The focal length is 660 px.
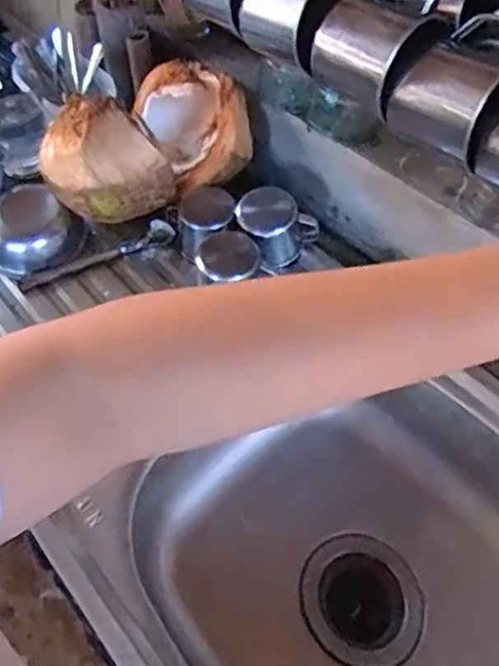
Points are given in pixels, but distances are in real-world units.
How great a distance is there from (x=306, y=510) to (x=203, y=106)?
462 millimetres

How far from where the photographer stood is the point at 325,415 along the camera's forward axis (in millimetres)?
739

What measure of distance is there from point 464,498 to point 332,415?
14.4 cm

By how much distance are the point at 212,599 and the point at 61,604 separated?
0.16 metres

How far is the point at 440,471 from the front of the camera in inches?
28.58

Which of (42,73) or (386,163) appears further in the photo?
(42,73)

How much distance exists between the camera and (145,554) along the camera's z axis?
2.183ft

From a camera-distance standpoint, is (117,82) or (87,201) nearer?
(87,201)

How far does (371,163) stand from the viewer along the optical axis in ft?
2.19

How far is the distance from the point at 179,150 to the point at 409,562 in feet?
1.65

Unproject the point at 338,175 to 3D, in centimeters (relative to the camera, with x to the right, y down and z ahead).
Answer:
(9.8, -17.7, 71.4)

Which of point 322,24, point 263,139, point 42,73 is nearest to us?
point 322,24

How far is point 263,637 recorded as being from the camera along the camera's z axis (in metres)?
0.67

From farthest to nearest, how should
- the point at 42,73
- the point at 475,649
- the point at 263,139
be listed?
1. the point at 42,73
2. the point at 263,139
3. the point at 475,649

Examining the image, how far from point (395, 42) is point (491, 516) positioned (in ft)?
1.62

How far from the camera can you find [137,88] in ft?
2.61

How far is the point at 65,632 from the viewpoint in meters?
0.55

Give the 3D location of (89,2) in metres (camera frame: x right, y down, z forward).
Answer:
(-0.212, -0.438, 0.786)

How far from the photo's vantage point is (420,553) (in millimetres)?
704

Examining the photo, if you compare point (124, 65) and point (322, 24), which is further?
point (124, 65)

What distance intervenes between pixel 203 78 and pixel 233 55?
0.146 ft

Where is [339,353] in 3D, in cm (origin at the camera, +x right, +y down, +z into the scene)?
(3.8, 0.6, 30.0)

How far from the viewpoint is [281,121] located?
0.74 metres
